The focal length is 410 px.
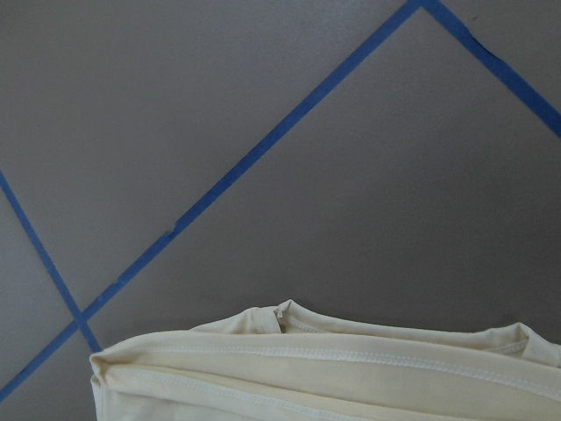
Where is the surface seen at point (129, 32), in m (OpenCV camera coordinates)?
(-0.141, -0.164, 0.375)

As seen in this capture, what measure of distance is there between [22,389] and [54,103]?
0.29 m

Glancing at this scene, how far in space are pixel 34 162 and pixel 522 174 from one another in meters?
0.43

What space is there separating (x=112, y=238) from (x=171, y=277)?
2.82 inches

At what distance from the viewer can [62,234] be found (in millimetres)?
388

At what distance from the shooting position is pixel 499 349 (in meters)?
0.25

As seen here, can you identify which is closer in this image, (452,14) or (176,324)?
(452,14)

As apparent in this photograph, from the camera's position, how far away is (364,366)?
11.06 inches

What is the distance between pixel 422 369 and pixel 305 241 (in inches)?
4.59

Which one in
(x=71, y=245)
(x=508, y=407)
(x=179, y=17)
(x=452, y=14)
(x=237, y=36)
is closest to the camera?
(x=508, y=407)

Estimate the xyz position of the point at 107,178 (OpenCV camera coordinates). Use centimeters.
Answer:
(-16.0, -2.8, 37.3)

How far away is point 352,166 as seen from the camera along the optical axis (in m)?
0.29

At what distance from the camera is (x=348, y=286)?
0.954ft

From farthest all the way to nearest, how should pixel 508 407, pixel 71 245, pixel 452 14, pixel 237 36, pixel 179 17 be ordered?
pixel 71 245 → pixel 179 17 → pixel 237 36 → pixel 452 14 → pixel 508 407

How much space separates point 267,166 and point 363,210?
82mm

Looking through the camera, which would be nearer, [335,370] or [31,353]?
[335,370]

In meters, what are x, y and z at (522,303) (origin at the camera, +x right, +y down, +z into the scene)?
(0.150, 0.058, 0.252)

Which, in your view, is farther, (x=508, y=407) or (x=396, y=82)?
(x=396, y=82)

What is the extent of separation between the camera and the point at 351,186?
0.965 feet

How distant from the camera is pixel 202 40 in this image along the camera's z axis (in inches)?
13.60

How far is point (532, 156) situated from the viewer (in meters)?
0.25

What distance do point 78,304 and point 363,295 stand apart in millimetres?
265

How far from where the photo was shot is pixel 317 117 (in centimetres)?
30.6
